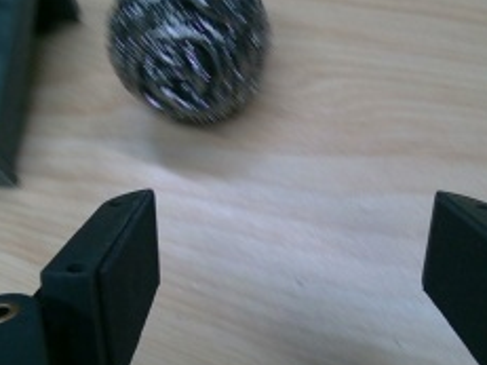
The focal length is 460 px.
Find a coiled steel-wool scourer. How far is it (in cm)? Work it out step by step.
Position in the image: (188, 22)
Opposite edges: (110, 37), (268, 37)
Apparent span = 268 − 110 = 158 px
Real span ≈ 5.2 cm
Depth = focal length × real span / apparent span = 460 × 5.2 / 158 = 15.1 cm
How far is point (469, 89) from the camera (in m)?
0.175
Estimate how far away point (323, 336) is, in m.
0.137
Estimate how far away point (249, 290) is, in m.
0.145
